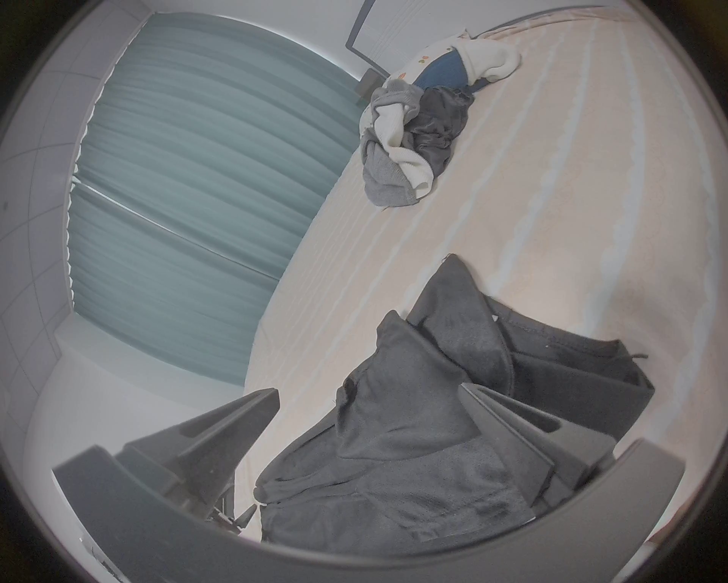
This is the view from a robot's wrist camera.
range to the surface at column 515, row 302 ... 12.2 cm
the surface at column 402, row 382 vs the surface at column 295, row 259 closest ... the surface at column 402, row 382
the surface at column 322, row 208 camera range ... 105.4 cm
